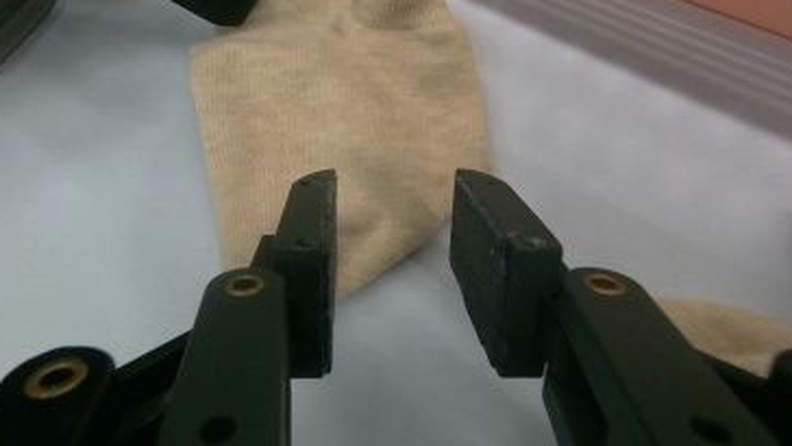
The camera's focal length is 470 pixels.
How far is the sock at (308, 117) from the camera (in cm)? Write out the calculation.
Physical span ≈ 8.2 cm
Edge pixels: (200, 137), (478, 88)
Apparent span = √((478 - 200)² + (137 - 88)²) = 282 px
Distance = focal length × physical span / apparent span = 470 × 8.2 / 282 = 13.7 cm
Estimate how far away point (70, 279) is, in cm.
15.7
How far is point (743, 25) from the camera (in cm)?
14.0
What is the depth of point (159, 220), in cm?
15.8
